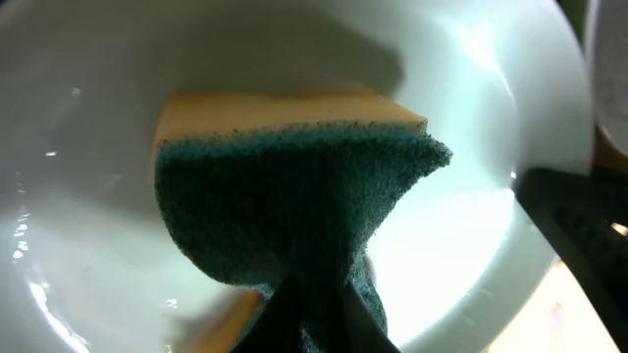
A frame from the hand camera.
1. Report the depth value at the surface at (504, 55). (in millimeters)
92mm
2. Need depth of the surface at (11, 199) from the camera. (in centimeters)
7.8cm
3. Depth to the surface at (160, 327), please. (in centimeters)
11.0cm
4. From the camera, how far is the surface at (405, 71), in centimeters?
9.1cm
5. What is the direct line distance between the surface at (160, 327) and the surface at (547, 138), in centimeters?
14.8cm
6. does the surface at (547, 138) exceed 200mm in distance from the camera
nope
